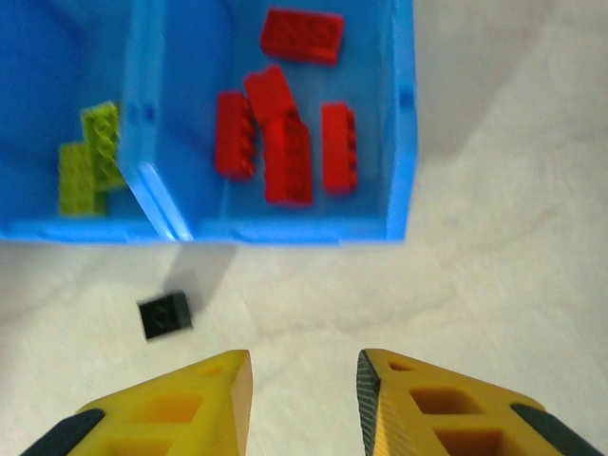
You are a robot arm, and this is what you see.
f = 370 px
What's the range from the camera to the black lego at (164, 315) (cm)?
28.7 cm

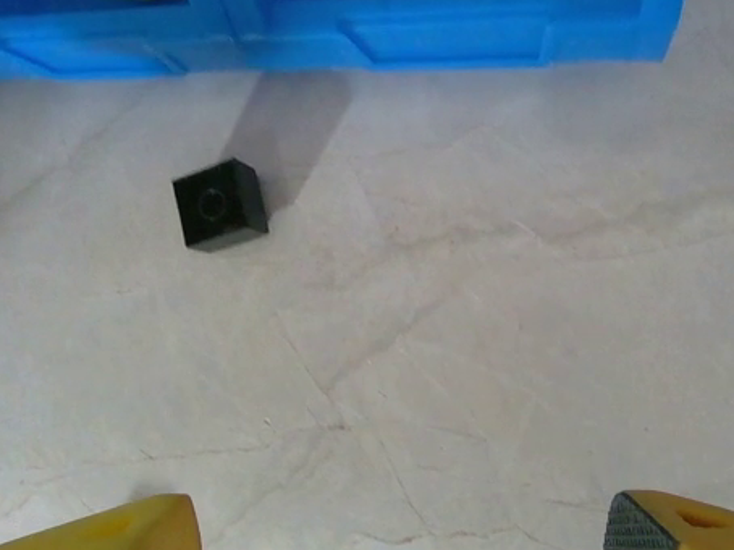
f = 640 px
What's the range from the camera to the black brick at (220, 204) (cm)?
27.3 cm

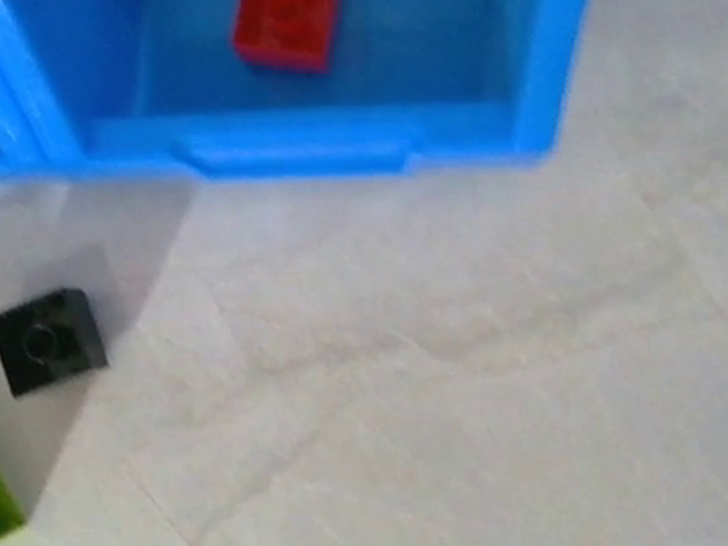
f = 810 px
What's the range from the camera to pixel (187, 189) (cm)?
29.7 cm

